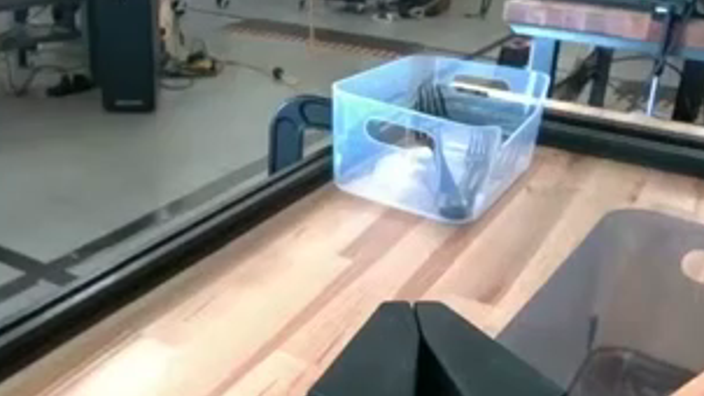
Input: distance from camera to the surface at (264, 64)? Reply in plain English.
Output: It's roughly 4.56 meters from the lens.
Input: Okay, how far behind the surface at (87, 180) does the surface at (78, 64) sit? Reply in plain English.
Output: The surface at (78, 64) is farther by 1.29 meters.
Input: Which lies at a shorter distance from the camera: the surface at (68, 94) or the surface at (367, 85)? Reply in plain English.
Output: I'd say the surface at (367, 85).
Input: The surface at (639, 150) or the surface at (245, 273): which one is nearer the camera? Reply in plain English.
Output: Closer: the surface at (245, 273)
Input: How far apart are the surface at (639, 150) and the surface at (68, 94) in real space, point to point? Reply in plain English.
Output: About 3.60 meters.
